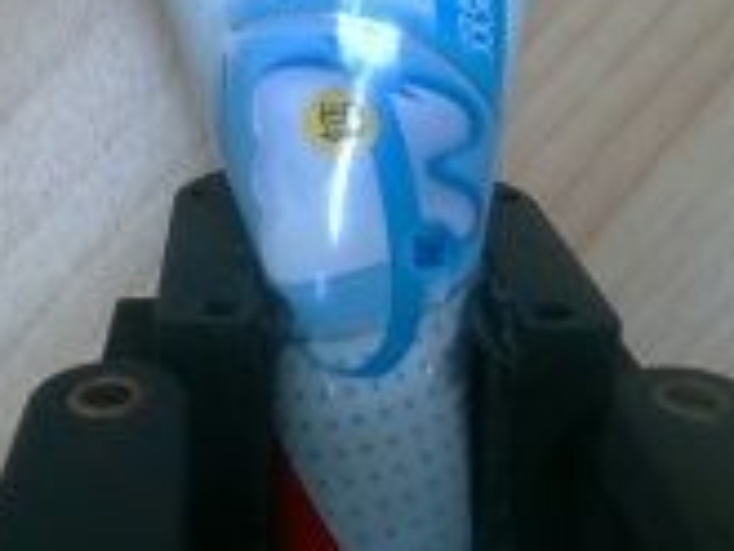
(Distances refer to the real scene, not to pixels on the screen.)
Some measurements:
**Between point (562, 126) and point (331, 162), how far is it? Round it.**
0.05 metres

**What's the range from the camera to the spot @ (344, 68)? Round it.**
0.08 metres

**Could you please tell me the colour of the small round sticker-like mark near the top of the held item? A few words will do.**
Yellow, with dark markings.

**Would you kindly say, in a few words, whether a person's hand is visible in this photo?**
No, none is visible.

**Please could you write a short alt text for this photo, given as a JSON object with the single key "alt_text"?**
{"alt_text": "A glossy printed package held between the jaws of a gripper above a wood-grain surface."}

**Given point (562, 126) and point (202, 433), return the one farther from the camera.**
point (562, 126)

